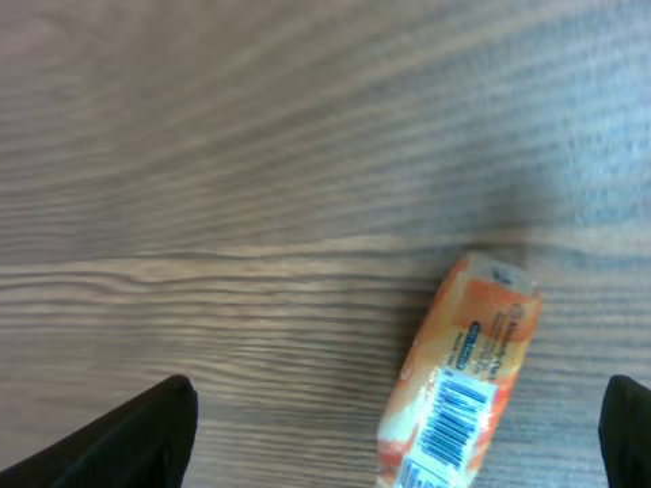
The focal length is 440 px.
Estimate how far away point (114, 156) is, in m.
0.213
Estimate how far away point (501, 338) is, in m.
0.123
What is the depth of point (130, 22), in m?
0.205
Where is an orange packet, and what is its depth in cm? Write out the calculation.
Location: (459, 374)
Endpoints: (405, 360), (508, 402)
Span in the image = sqrt((508 - 405)**2 + (402 - 360)**2) = 111 px
Actual span ~ 3.1 cm
Distance = focal length * actual span / span in the image = 440 * 3.1 / 111 = 12.3 cm
